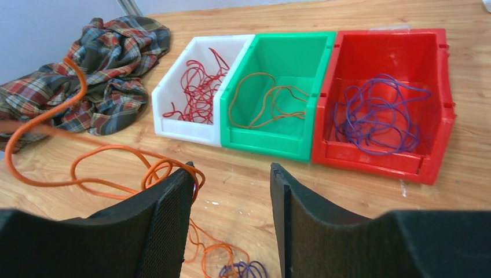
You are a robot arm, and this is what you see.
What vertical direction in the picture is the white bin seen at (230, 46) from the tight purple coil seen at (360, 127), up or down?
up
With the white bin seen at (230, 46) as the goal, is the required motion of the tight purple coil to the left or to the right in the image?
left
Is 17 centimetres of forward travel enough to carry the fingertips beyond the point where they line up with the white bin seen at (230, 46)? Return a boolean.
False
